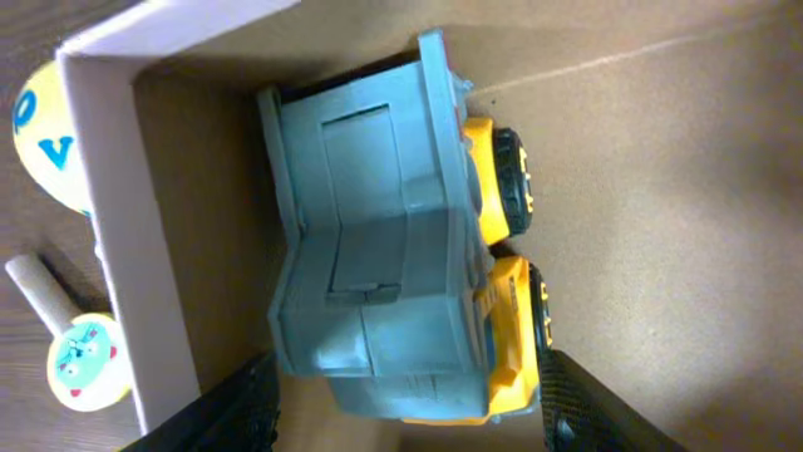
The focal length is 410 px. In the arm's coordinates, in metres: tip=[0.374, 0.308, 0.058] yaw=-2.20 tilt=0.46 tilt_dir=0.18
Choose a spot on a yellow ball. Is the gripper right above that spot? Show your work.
Yellow ball: pixel (48, 151)
Going straight down, the gripper lands at: (396, 374)
Gap right in the picture ≈ -0.129 m
Gap up in the picture ≈ 0.053 m
Picture right, in the arm's axes = (cos(yaw), sin(yaw)) = (cos(-2.20), sin(-2.20)) = (-0.589, -0.808)
Picture up, in the arm's axes = (-sin(yaw), cos(yaw)) = (0.808, -0.589)
Move = gap right × picture right + gap up × picture up = -0.129 × (-0.589, -0.808) + 0.053 × (0.808, -0.589) = (0.119, 0.073) m
Goal = tip + move = (0.374, 0.308) + (0.119, 0.073) = (0.493, 0.381) m
Length of the move = √(0.119² + 0.073²) = 0.140 m
Lined up (within 0.02 m)? 0.140 ≥ 0.02, so no
